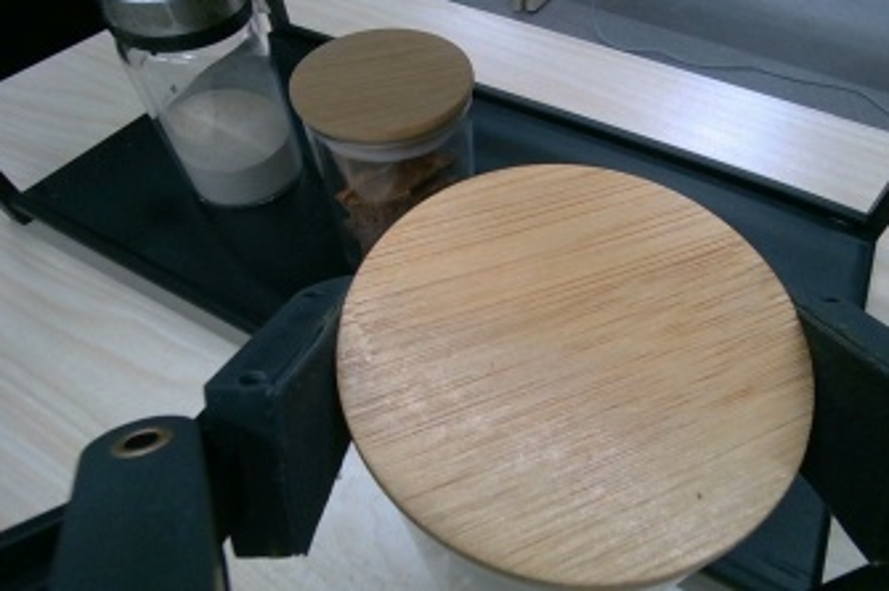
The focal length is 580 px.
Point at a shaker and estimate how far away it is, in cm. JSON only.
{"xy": [176, 1], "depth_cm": 20.9}
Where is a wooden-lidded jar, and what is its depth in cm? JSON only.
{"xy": [380, 88], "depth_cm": 20.8}
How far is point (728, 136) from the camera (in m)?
0.354
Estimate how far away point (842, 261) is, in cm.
27.6
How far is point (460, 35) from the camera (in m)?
0.421
